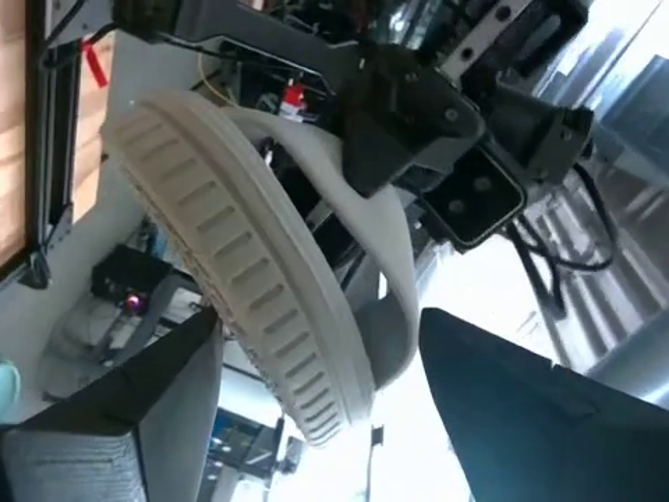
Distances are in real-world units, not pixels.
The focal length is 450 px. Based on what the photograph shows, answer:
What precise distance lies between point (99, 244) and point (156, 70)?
130.2cm

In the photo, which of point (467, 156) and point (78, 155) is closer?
point (467, 156)

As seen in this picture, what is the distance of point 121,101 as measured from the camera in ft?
8.612

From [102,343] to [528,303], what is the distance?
3.295 meters

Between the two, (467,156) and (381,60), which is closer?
(381,60)

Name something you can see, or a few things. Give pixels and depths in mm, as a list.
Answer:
- ridged sole (244,265): 96 mm

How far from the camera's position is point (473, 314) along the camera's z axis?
3.971 metres

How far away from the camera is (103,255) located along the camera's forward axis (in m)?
3.362

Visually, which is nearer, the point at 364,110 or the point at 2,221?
the point at 364,110

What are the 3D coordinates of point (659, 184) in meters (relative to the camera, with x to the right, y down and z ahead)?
(1.960, -0.401, 2.923)

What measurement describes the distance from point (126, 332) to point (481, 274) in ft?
9.973

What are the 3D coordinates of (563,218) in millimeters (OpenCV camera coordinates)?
(1711, -247, 3572)

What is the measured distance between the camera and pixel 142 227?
3.998 meters

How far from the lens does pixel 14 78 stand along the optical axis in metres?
0.429

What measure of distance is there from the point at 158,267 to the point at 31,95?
3383 millimetres

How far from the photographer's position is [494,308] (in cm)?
380.1

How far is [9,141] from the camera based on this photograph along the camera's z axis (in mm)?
458

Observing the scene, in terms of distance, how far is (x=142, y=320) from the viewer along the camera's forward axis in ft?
11.231
